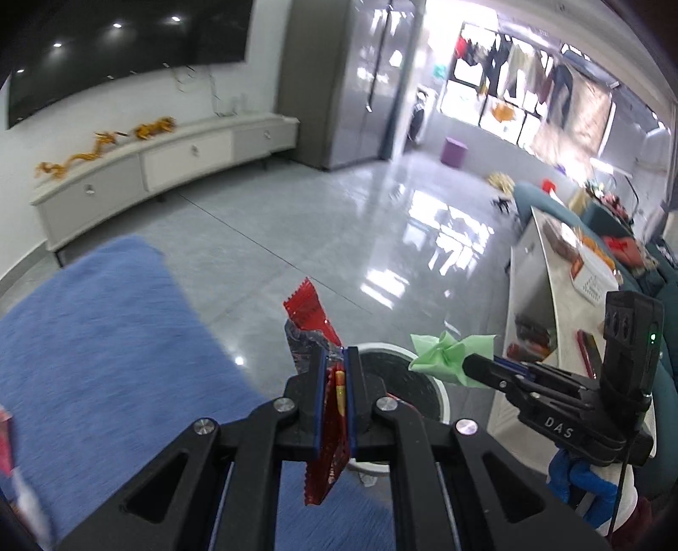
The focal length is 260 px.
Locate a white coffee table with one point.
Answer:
[564, 293]

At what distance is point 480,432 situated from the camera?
61mm

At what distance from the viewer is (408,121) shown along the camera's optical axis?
229.2cm

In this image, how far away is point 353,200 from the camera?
61.55 inches

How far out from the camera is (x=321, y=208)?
1416 millimetres

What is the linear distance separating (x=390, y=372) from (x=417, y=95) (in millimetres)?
3061

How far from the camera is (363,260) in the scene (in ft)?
3.711

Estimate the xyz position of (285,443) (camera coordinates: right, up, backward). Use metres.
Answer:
(-0.015, -0.047, -0.067)

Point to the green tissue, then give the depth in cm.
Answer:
(445, 354), 19.3 cm

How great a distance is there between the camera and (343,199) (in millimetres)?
1551

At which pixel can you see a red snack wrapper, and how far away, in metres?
(312, 314), 0.139 metres

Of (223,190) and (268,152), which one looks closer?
(223,190)

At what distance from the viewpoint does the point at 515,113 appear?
7.591ft

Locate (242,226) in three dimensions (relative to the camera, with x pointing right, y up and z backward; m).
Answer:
(-0.449, 0.288, -1.180)

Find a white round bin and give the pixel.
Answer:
(439, 392)

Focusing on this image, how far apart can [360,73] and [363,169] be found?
0.855m

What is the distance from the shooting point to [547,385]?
0.154 metres

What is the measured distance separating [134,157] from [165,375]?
1.299 meters

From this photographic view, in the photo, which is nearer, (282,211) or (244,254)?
(244,254)

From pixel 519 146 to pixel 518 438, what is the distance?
376.7 cm

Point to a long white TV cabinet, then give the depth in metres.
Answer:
(170, 165), 1.087 metres

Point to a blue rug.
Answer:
(98,343)
